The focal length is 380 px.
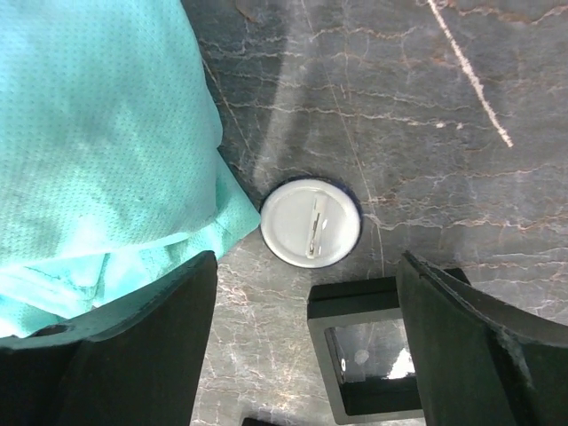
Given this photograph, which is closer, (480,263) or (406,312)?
(406,312)

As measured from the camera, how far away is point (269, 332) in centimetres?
19.4

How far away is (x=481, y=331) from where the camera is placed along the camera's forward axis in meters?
0.07

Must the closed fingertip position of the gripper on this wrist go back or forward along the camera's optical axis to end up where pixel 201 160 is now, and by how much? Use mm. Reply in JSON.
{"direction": "back", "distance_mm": 20}

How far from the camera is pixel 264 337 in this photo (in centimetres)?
19.6

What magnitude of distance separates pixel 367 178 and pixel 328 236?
31 mm

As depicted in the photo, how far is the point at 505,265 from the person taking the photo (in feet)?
0.52

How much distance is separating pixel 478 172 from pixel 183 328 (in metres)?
0.12

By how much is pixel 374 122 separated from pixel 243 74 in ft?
0.17

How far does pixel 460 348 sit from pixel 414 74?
92mm

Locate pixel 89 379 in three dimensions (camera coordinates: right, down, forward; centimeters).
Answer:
(-3.2, 2.8, 6.6)

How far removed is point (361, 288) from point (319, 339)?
0.093 ft

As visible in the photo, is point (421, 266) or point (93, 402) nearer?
point (93, 402)

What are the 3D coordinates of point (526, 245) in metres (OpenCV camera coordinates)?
(0.101, 0.013, 0.152)

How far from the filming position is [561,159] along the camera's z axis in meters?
0.14

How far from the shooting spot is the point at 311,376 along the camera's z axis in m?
0.20

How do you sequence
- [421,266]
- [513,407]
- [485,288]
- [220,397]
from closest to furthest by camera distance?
[513,407]
[421,266]
[485,288]
[220,397]

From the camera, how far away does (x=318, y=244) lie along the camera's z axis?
0.17 meters

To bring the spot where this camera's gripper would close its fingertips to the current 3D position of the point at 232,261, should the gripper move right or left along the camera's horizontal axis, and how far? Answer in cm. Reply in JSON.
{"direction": "left", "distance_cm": 3.2}

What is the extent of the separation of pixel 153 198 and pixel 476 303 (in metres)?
0.10

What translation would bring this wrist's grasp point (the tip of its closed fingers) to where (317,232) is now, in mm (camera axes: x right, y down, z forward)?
(6, -9, 15)

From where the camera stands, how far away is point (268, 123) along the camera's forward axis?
147 millimetres

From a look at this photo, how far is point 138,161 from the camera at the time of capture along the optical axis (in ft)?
0.40

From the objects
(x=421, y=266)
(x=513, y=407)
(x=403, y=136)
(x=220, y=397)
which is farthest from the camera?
(x=220, y=397)

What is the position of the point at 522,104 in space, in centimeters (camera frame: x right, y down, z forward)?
(8.4, -3.8, 12.9)

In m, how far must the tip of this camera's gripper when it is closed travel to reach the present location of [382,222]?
0.04

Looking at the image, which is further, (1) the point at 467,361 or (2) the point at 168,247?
(2) the point at 168,247
